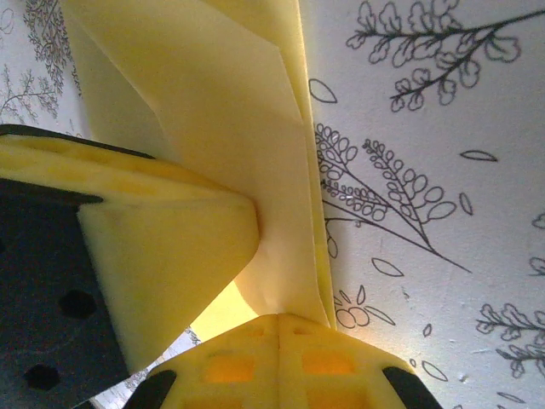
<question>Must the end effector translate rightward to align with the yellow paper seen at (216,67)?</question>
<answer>No.</answer>
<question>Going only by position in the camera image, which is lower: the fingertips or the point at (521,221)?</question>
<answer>The fingertips.</answer>
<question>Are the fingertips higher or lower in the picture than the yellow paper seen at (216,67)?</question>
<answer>Lower.</answer>
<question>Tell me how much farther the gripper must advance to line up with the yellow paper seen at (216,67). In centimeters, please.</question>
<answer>1.1 centimeters.</answer>
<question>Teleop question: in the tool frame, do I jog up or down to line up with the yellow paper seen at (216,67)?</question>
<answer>Up.</answer>
